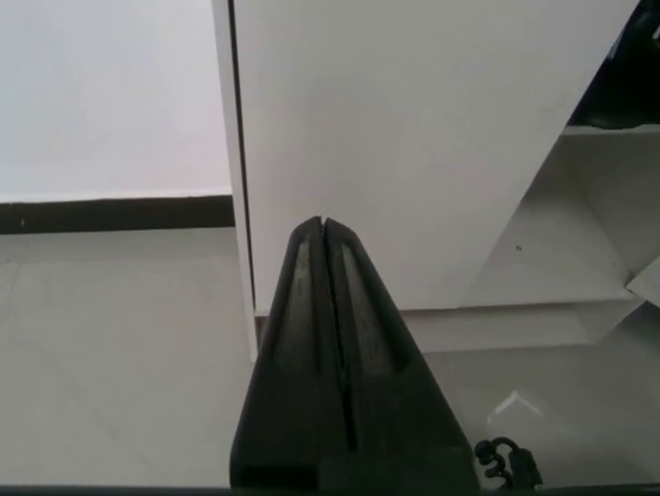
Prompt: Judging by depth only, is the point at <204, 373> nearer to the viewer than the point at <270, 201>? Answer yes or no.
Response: no

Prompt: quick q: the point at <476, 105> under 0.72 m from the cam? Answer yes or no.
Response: yes

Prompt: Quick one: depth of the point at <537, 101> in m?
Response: 0.33 m

